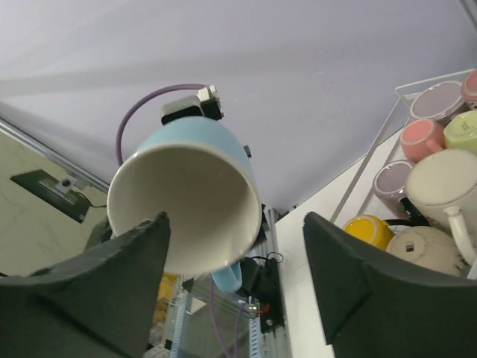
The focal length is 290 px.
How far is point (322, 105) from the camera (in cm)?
79.8
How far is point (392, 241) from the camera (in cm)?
43.1
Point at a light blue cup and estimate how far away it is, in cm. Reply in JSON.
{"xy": [189, 171], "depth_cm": 20.8}
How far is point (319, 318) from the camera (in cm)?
60.1
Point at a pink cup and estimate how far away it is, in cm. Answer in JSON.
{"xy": [421, 138], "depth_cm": 48.3}
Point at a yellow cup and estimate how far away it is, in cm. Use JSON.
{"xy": [367, 227], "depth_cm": 48.3}
